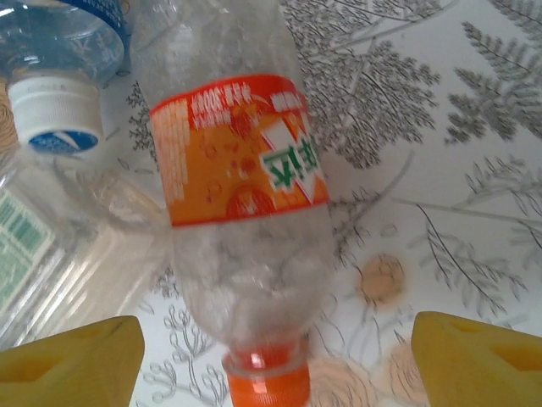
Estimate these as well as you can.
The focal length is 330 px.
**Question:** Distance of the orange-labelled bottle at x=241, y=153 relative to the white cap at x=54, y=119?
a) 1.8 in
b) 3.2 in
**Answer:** b

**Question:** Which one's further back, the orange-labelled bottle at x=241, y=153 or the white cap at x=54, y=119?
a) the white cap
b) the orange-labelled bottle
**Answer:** a

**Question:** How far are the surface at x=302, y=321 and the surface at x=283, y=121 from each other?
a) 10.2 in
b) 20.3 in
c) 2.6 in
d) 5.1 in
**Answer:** c

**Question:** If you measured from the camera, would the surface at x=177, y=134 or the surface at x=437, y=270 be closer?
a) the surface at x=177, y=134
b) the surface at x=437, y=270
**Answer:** a

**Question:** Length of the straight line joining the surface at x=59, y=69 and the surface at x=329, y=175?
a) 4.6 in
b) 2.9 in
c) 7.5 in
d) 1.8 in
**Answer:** a

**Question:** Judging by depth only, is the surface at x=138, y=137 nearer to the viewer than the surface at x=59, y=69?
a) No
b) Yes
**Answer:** a

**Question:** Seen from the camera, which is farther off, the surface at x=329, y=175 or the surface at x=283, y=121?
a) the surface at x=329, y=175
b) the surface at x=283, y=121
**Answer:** a

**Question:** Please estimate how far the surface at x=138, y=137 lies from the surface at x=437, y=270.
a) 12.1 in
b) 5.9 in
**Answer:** b

